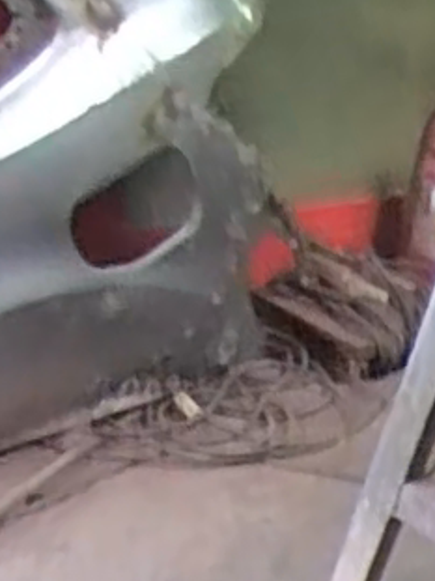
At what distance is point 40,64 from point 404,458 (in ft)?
2.733

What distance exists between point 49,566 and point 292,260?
2.597 feet

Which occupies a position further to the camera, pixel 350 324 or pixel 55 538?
pixel 350 324

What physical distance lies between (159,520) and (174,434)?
0.735 ft

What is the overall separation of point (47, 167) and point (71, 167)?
0.116 ft

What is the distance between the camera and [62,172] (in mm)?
1695

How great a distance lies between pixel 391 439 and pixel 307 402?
0.683 m

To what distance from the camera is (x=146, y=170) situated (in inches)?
68.24

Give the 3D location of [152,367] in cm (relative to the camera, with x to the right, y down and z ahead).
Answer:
(-10.4, 12.4, 179.4)

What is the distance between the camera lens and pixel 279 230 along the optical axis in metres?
1.981

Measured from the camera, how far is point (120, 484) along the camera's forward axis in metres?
1.652

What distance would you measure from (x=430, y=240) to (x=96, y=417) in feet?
2.605

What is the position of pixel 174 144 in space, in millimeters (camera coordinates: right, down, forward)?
(-65, -220, 1770)

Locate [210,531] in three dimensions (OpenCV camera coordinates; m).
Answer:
(-0.012, 0.345, 1.575)

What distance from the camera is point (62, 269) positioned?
168.6 centimetres

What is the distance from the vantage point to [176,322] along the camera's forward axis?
179.3cm

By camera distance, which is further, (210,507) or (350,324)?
(350,324)

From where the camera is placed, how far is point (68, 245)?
1.694 metres

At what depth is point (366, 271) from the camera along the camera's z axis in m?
2.070

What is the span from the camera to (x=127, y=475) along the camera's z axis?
5.466 feet
